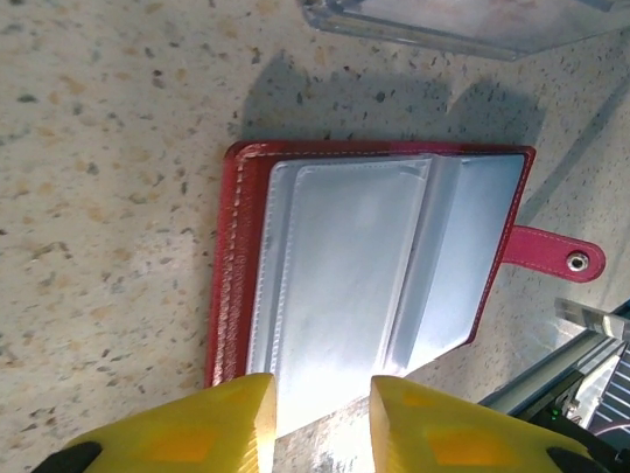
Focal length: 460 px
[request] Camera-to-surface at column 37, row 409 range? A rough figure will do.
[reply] about 0.10 metres
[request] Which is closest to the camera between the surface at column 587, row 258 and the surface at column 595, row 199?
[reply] the surface at column 587, row 258
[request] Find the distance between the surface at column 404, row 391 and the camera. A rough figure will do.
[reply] about 0.08 metres
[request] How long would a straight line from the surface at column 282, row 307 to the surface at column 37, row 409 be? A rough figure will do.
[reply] about 0.06 metres
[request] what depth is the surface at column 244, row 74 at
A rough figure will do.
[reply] about 0.11 metres
